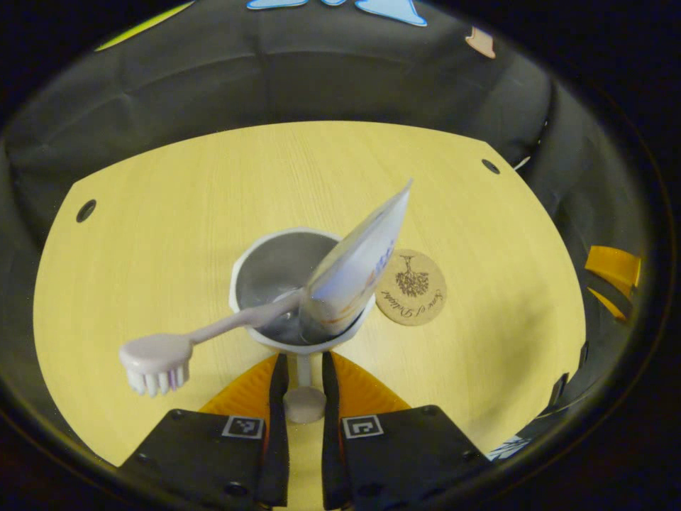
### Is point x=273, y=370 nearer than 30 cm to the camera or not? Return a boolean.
true

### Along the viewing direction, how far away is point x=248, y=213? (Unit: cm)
28.1 cm

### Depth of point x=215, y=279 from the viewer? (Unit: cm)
23.0 cm

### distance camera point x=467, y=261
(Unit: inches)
11.9 in

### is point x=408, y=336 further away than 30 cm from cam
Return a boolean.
false

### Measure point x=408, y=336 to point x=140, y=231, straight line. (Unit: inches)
15.8 in

